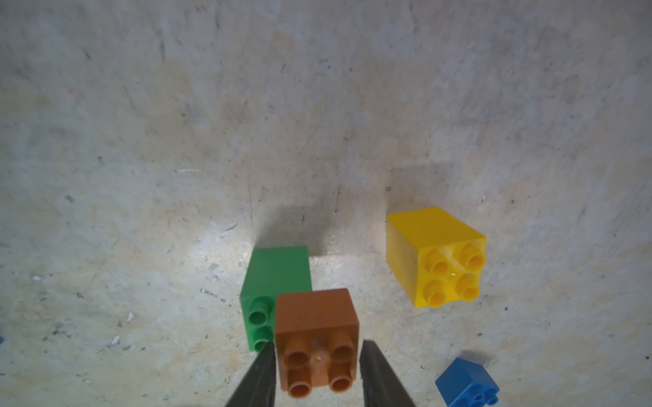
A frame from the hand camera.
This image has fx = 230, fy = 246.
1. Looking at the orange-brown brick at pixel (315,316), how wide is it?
1.2 inches
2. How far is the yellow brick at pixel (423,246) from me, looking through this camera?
4.0 inches
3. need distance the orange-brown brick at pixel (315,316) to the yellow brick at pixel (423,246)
2.2 inches
